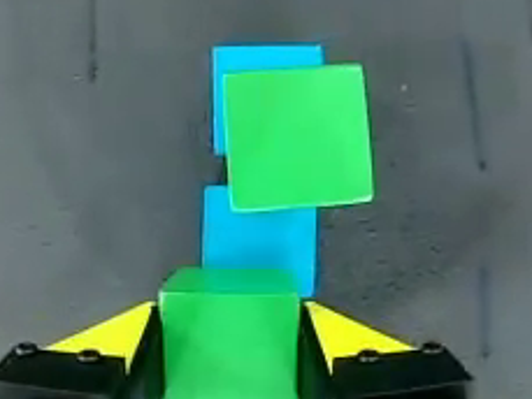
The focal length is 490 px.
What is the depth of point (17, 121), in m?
0.161
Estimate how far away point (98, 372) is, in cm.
6.7
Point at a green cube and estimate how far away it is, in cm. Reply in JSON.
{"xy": [296, 119], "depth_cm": 10.0}
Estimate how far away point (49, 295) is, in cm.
15.5
